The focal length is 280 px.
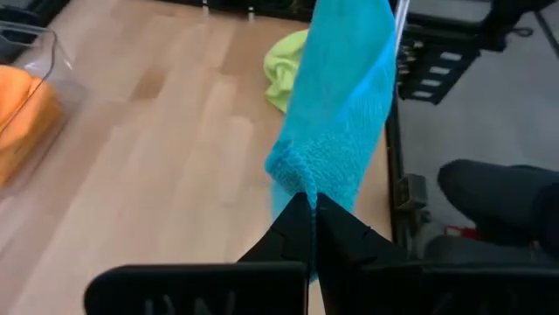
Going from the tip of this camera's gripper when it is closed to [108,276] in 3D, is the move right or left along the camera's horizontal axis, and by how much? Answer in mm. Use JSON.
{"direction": "left", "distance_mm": 32}

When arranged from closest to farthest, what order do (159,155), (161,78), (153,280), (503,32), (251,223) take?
1. (153,280)
2. (251,223)
3. (159,155)
4. (161,78)
5. (503,32)

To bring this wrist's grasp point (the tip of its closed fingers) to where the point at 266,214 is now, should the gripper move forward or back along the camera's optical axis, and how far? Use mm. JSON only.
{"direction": "forward", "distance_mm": 313}

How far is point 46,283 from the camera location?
0.355m

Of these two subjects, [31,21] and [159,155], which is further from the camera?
[31,21]

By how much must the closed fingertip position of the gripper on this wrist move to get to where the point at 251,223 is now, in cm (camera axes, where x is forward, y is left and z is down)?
(30.5, 5.5, 7.3)

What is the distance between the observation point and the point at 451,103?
1.564 m

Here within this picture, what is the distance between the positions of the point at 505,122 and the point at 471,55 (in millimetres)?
1165

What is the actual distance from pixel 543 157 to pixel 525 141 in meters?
0.112

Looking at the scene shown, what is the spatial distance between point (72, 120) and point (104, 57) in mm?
160

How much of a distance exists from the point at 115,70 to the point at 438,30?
703 mm

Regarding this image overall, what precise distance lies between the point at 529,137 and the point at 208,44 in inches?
66.74

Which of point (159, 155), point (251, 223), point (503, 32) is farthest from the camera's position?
point (503, 32)

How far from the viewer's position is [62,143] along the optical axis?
45.6 cm

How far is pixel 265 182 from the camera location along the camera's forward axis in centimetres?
44.9

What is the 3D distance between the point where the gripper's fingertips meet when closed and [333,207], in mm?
21

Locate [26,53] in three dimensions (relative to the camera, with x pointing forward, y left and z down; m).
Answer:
(0.544, 0.496, -0.207)

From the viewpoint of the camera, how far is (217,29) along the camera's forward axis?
631 mm

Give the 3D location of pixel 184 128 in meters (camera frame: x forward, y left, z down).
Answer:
(0.489, 0.168, -0.056)

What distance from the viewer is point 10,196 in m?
0.407

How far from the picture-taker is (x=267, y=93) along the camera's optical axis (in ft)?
1.719

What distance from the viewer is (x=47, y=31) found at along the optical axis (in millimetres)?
582

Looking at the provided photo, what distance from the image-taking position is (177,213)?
16.26 inches

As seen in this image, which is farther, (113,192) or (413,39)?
(413,39)

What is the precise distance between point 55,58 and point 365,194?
63.9 centimetres

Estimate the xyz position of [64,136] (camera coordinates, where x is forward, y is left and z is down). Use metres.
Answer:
(0.463, 0.361, -0.040)

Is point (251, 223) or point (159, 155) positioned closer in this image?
point (251, 223)
